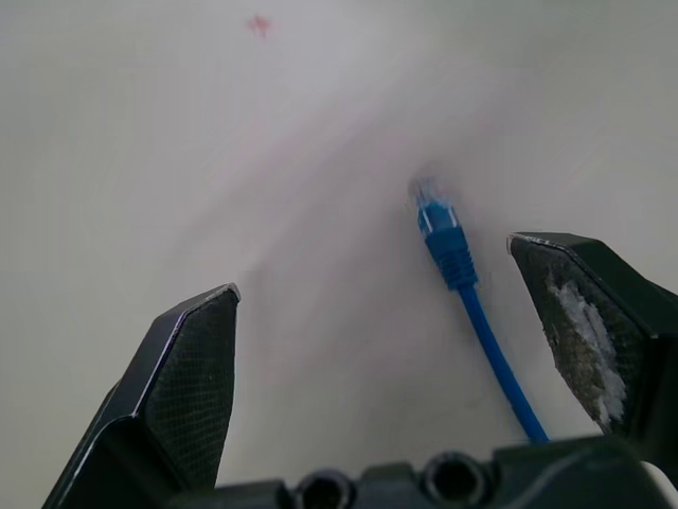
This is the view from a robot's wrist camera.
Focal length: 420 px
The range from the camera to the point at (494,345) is 0.111 meters.
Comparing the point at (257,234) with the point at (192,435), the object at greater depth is the point at (257,234).
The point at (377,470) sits 0.063 meters from the camera.
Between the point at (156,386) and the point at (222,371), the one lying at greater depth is the point at (222,371).
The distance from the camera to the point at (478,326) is 0.113 meters.
